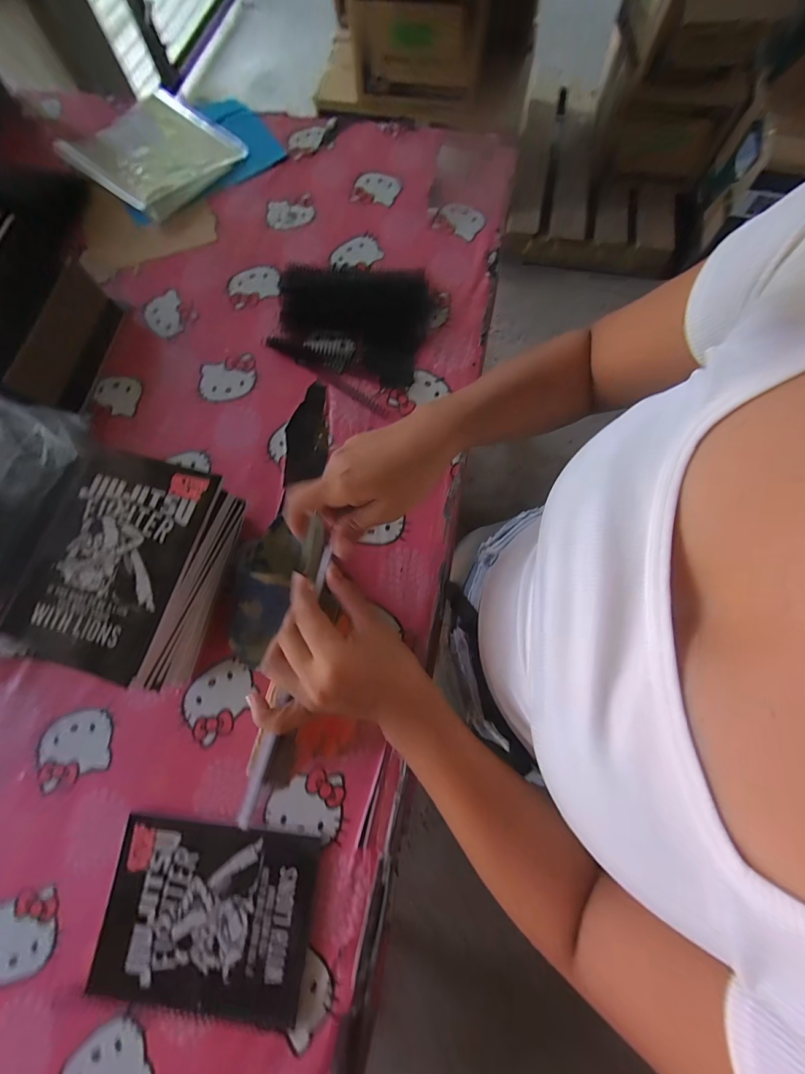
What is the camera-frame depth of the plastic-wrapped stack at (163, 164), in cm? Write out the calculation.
Opposite edges: (56, 144), (247, 153)
Actual size across the view: about 31.9 cm
Apparent size = sqrt((247 - 56)^2 + (153 - 144)^2) = 191 px
Focal length: about 380 px
Distance = focal length * actual size / apparent size = 380 * 31.9 / 191 = 63.5 cm
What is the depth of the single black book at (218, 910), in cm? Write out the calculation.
Opposite edges: (107, 902), (310, 943)
Actual size across the view: about 19.6 cm
Apparent size = sqrt((310 - 107)^2 + (943 - 902)^2) = 207 px
Distance = focal length * actual size / apparent size = 380 * 19.6 / 207 = 36.0 cm
